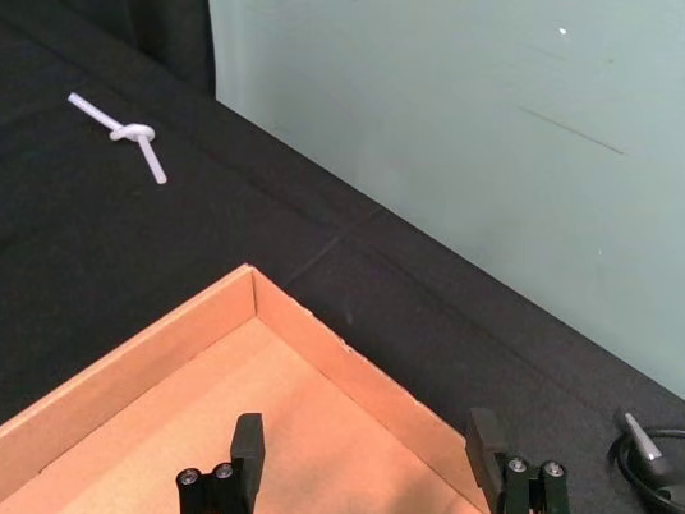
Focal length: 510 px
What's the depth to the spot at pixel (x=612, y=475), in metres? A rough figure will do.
Approx. 0.25 metres
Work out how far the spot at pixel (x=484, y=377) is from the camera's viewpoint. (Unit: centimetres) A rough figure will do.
Approx. 28 centimetres
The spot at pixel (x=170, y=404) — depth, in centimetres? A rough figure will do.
Approx. 25 centimetres
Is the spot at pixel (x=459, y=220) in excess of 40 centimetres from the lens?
Yep
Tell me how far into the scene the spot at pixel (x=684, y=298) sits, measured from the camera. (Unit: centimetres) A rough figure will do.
Approx. 57 centimetres
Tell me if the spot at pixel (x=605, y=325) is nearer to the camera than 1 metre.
Yep
